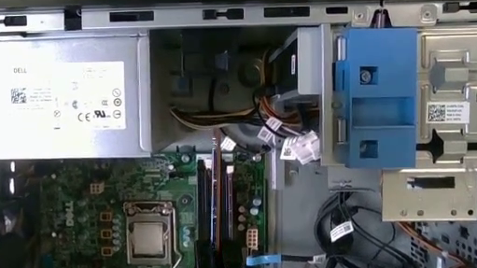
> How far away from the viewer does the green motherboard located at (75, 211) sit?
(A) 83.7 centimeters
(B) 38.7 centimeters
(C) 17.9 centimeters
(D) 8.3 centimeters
(B) 38.7 centimeters
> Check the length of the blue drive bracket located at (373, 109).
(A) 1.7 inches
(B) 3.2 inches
(B) 3.2 inches
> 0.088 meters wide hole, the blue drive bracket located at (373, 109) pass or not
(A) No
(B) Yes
(B) Yes
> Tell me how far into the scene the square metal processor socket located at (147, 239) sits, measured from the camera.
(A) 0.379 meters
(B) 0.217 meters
(A) 0.379 meters
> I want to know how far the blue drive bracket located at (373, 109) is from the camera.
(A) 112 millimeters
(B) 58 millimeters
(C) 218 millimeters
(C) 218 millimeters
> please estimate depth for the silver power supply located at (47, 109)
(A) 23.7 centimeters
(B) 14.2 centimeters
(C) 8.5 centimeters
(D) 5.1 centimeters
(A) 23.7 centimeters
